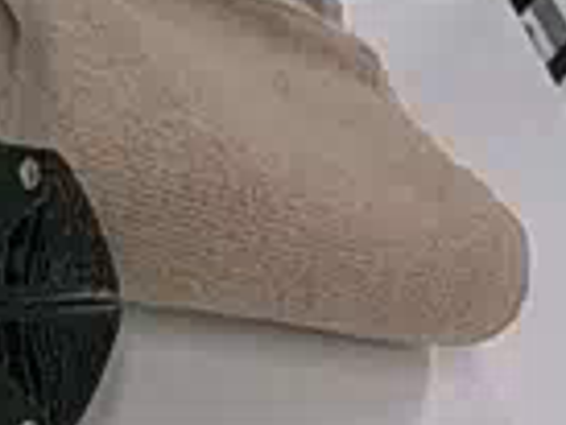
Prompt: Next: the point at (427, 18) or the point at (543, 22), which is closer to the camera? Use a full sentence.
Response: From the camera's viewpoint, the closer of the point at (427, 18) and the point at (543, 22) is the point at (427, 18).

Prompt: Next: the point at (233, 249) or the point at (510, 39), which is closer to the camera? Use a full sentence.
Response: From the camera's viewpoint, the closer of the point at (233, 249) and the point at (510, 39) is the point at (233, 249).

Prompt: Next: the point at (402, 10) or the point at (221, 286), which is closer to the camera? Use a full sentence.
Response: From the camera's viewpoint, the closer of the point at (402, 10) and the point at (221, 286) is the point at (221, 286).

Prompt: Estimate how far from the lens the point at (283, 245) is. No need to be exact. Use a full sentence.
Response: The range from the camera to the point at (283, 245) is 0.26 metres.

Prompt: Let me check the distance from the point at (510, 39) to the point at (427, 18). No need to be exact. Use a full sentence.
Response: The distance of the point at (510, 39) from the point at (427, 18) is about 0.09 metres.

